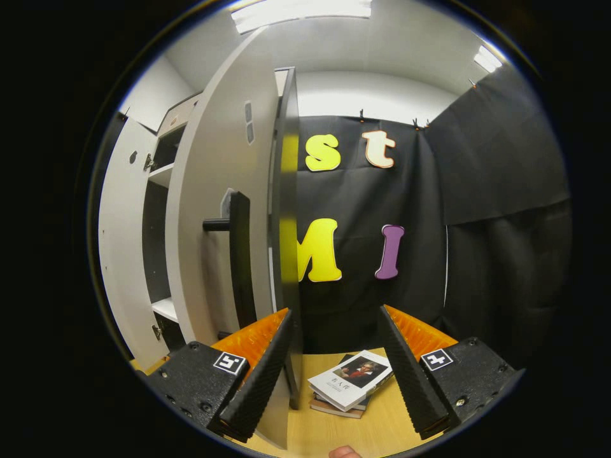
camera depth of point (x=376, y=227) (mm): 874
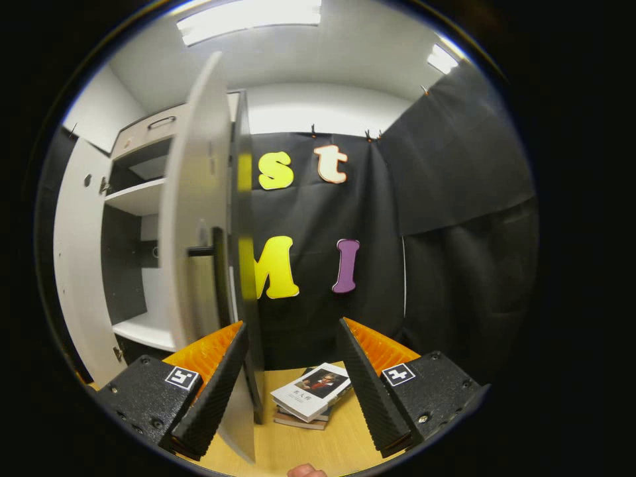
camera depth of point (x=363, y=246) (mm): 1019
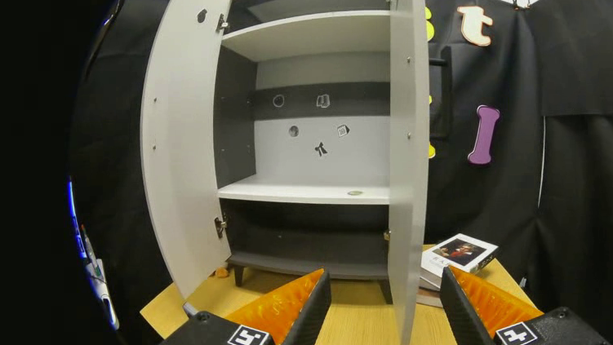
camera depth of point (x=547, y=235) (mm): 686
